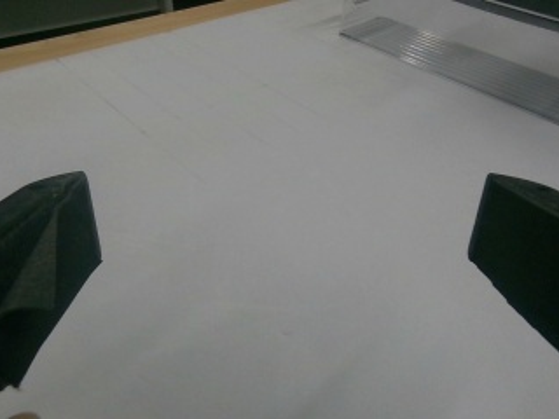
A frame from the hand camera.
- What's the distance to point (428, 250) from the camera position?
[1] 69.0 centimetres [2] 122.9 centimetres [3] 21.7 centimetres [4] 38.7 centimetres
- [3] 21.7 centimetres
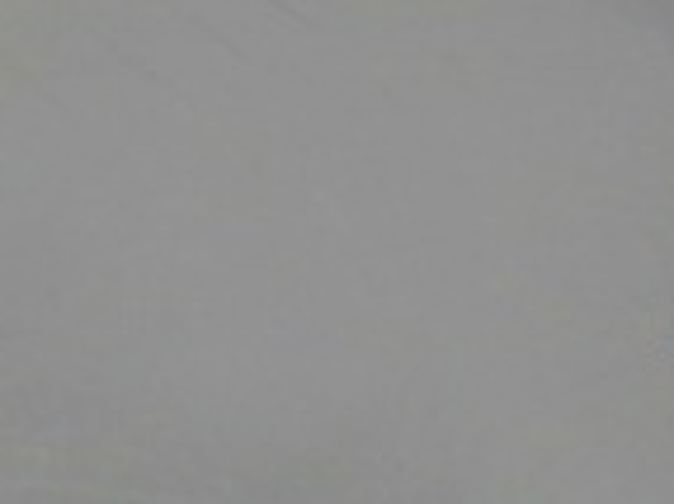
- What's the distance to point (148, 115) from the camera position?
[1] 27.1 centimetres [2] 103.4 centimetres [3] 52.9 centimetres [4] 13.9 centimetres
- [1] 27.1 centimetres
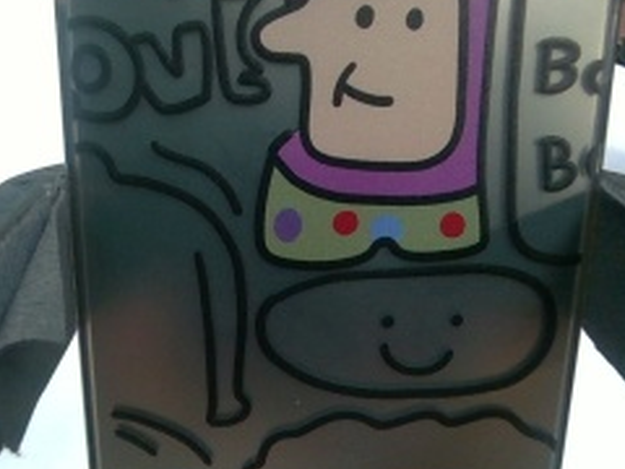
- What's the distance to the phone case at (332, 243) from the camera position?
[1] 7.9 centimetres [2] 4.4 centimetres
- [1] 7.9 centimetres
